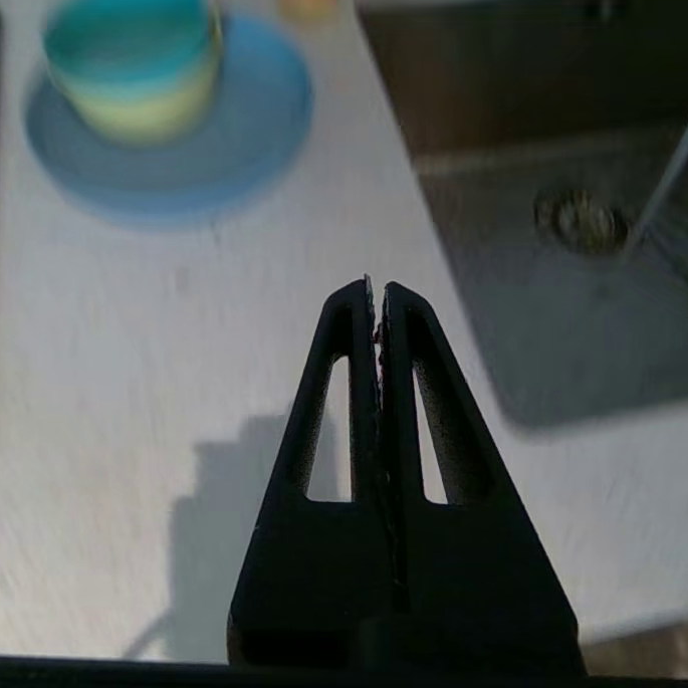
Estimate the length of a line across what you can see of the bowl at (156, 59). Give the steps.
Physical size ≈ 11.1 cm
Edges: (47, 59), (221, 59)
Size in pixels = 221 - 47 = 174 px
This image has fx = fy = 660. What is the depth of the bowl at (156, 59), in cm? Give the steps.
Distance = focal length · physical size / size in pixels = 660 · 11.1 / 174 = 42.1 cm
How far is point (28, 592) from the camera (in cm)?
32.0
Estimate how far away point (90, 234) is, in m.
0.42
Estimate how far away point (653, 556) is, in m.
0.34
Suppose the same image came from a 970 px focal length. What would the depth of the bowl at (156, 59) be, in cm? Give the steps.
Distance = focal length · physical size / size in pixels = 970 · 11.1 / 174 = 61.9 cm
